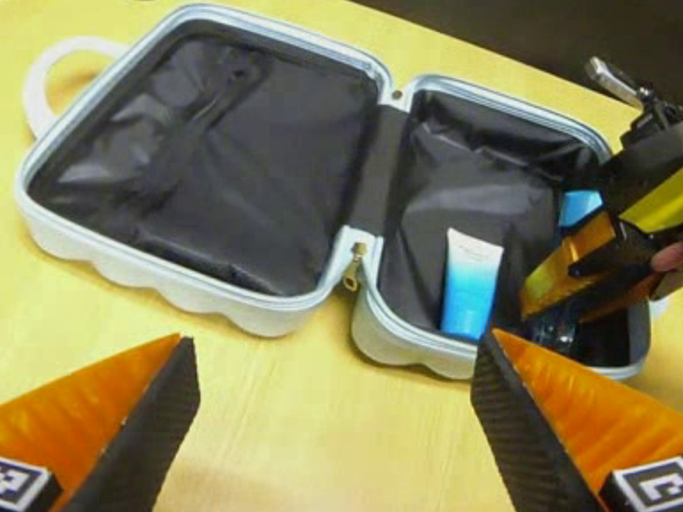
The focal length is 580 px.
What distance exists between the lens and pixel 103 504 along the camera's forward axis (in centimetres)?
8.9

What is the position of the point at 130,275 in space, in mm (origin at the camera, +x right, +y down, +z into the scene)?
(-134, 20, 346)

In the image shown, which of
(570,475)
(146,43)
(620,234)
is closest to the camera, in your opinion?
(570,475)

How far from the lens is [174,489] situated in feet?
1.006

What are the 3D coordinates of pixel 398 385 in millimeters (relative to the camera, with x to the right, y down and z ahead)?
(39, 106, 389)

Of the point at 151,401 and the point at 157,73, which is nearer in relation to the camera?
the point at 151,401

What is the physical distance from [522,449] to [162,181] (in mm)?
327

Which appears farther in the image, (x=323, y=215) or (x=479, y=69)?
(x=479, y=69)

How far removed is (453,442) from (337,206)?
0.211m

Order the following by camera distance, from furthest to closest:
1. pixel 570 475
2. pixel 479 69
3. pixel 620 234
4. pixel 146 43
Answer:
pixel 479 69, pixel 146 43, pixel 620 234, pixel 570 475

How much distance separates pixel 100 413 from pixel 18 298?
0.277m

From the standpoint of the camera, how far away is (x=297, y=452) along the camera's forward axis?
343 millimetres

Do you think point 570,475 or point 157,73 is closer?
point 570,475

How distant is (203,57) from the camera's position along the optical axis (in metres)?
0.465

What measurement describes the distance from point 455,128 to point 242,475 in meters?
0.410

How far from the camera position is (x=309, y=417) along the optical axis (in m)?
0.360

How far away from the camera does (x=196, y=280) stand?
0.337 metres

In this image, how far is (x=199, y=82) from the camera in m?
0.447

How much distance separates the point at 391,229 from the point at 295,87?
0.575 feet

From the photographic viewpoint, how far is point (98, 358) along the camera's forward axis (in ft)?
1.108

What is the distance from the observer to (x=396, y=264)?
44.1 centimetres

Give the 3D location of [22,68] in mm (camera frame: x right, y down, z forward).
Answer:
(-306, -181, 442)

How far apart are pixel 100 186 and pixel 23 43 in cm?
25.6
